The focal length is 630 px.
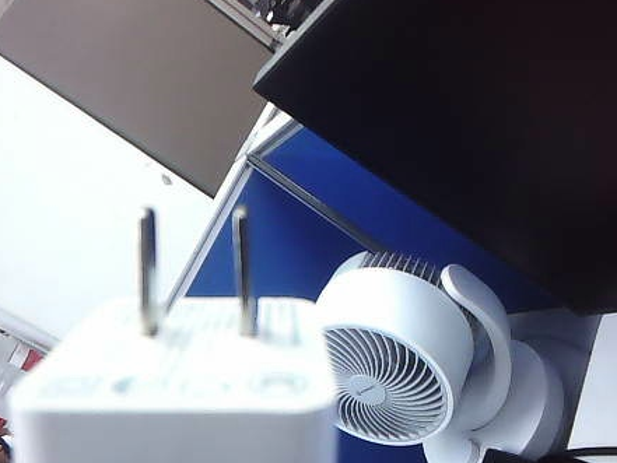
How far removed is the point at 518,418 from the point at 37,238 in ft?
4.79

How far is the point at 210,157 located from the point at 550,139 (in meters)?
1.72

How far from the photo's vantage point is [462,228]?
535 mm

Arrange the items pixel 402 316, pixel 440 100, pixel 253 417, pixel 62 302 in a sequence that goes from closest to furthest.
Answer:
pixel 253 417
pixel 440 100
pixel 402 316
pixel 62 302

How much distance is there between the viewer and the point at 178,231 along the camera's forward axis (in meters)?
1.97

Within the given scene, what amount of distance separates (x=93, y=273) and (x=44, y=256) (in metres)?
0.14

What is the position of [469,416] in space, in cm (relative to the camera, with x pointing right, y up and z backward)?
(19.4, -22.4, -77.4)

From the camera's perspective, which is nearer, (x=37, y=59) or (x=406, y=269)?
(x=406, y=269)

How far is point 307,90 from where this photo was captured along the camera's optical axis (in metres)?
0.45

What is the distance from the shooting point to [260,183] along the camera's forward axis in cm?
88.3

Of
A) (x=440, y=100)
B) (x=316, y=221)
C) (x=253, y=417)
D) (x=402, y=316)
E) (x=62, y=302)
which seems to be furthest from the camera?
(x=62, y=302)

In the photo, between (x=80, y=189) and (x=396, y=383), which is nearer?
(x=396, y=383)

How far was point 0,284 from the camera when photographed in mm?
1718

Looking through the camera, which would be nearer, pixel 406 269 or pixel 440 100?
pixel 440 100

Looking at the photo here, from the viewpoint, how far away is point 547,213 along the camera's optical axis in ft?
1.54

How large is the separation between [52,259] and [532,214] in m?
1.59

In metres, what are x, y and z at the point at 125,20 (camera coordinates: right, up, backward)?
(-0.565, 0.649, -1.977)

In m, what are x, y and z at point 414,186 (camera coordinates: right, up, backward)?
(0.082, 0.035, -0.505)

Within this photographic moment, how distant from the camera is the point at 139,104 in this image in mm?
1965

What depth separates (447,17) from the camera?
0.35 metres

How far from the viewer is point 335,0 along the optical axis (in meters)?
0.36

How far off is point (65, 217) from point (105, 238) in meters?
0.13

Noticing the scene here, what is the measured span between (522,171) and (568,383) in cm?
43.4
